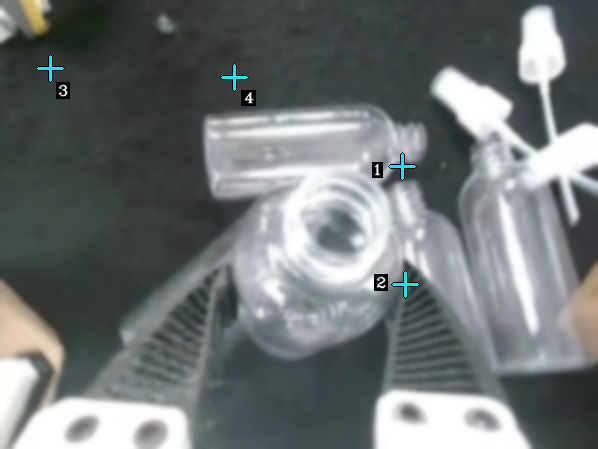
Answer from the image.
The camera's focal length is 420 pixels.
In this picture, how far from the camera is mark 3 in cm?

Mark 3 sits about 26.2 centimetres away.

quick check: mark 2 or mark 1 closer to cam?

It looks like mark 2 is nearer.

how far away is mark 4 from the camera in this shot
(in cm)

25.8 centimetres or so.

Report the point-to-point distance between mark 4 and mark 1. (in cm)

My estimate is 11.4 centimetres.

